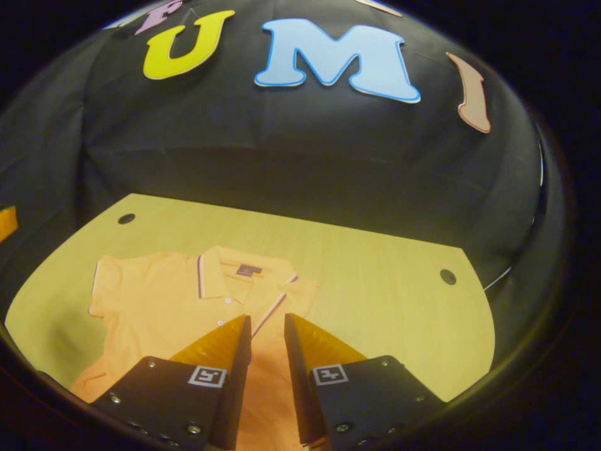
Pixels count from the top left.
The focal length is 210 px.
### Distance from camera to the spot at <129, 162> minus distance to the spot at <388, 353>: what is it? Report lengths in m.
0.243 meters

### Where along the depth axis is the spot at <310, 274>, counting from the camera? Report lengths in m.
0.349 meters

### Any idea how far the spot at <303, 99> is from the spot at <99, 202>? Report lengths in m.
0.922 meters

### Tell me which of the spot at <303, 99> and the spot at <99, 202> sits nearer to the lens.
the spot at <303, 99>

### Estimate how far from the lens the spot at <384, 145> is. Report lengths in m.
0.376 meters

### What is the Euclidean distance between the spot at <384, 145> and the spot at <292, 146>? Report lengths in m.
0.202 meters

### What distance separates the spot at <292, 146> from the camera? Report lengths in m.
0.407 meters

### The spot at <388, 353> to the spot at <129, 162>, how far? Report lengths in m.
0.872 meters

